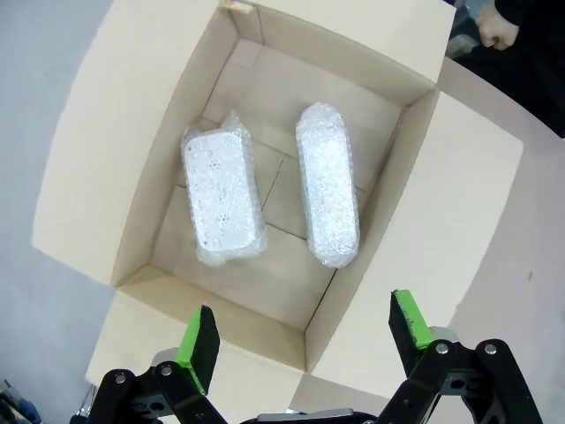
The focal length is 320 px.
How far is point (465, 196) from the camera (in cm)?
29.8
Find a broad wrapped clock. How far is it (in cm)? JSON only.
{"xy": [222, 197], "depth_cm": 36.2}
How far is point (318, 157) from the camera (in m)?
0.33
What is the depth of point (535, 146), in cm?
39.1
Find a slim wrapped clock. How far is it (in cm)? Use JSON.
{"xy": [327, 197], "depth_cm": 33.6}
